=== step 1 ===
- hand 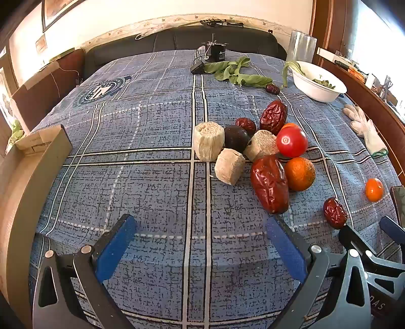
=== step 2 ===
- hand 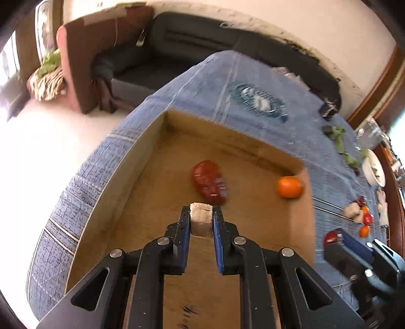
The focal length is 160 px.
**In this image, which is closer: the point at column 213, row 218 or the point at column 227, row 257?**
The point at column 227, row 257.

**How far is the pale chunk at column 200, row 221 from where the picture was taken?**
~0.103 m.

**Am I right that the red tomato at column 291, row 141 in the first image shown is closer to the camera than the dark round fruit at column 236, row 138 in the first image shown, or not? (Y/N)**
Y.

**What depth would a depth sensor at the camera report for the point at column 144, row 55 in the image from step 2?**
~0.987 m.

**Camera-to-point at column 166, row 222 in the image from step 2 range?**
~0.141 m.

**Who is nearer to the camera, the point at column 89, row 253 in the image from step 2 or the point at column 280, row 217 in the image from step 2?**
The point at column 89, row 253 in the image from step 2.

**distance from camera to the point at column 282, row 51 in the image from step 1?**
~0.849 m.

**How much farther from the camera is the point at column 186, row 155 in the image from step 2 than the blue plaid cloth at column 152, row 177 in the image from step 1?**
0.050 m.

